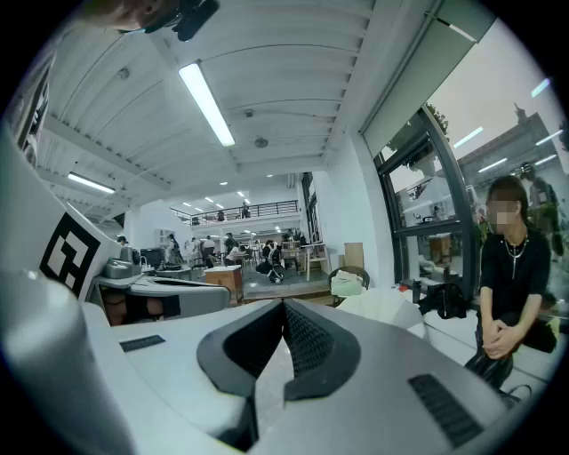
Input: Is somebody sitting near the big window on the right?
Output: Yes, a person in dark clothes is sitting there.
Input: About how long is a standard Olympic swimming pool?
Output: 50 metres
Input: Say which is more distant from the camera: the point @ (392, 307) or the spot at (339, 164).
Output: spot at (339, 164)
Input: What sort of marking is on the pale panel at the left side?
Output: A bold black-and-white geometric square
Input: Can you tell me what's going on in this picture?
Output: A wide fisheye view looks past a gripper's dark jaws into a bright white workshop-like room, with a person seated by a window and more people among desks in the background.
